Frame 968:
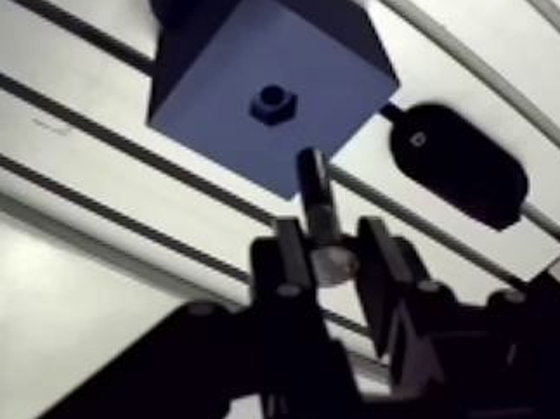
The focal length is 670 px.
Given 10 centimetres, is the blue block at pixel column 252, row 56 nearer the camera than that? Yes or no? no
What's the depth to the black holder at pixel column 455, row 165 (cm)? 35.6 centimetres
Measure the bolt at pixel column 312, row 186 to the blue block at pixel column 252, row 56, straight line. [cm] 7.7 centimetres
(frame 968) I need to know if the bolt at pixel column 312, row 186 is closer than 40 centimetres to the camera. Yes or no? yes
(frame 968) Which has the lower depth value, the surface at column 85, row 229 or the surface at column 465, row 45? the surface at column 465, row 45
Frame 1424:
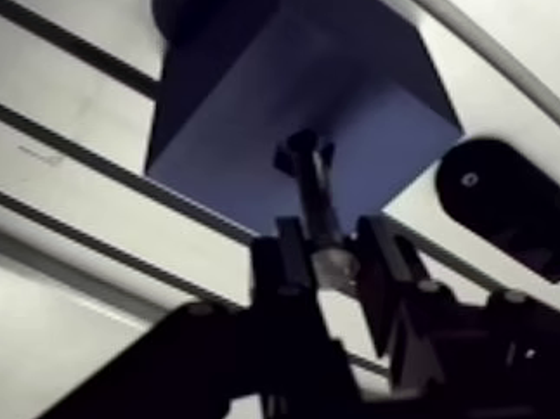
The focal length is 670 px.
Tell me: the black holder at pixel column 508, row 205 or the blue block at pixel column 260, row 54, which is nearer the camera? the blue block
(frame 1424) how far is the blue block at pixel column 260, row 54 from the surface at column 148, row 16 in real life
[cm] 8.5 centimetres
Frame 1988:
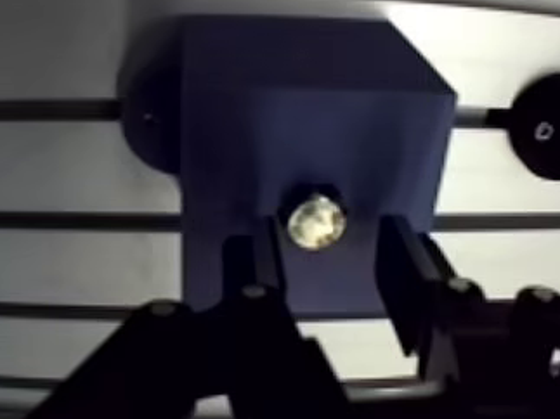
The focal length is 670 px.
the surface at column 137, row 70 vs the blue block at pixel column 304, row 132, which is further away the surface at column 137, row 70
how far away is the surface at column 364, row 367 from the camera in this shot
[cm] 32.8 centimetres
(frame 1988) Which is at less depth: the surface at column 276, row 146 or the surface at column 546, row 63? the surface at column 276, row 146
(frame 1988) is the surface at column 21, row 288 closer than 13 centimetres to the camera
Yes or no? no
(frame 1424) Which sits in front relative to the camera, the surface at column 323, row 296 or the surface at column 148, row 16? the surface at column 148, row 16
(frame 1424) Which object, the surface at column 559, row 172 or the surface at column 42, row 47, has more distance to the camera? the surface at column 559, row 172
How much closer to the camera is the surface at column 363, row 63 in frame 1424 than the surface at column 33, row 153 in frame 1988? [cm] 5.7 centimetres
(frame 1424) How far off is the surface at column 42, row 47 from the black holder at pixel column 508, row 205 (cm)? 21.9 centimetres
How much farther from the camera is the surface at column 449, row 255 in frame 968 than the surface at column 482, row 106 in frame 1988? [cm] 18.1 centimetres
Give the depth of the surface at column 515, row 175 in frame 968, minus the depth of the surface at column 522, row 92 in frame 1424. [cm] 9.7 centimetres
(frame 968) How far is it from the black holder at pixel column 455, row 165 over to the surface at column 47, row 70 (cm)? 22.2 centimetres
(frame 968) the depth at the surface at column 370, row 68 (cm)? 25.5 centimetres
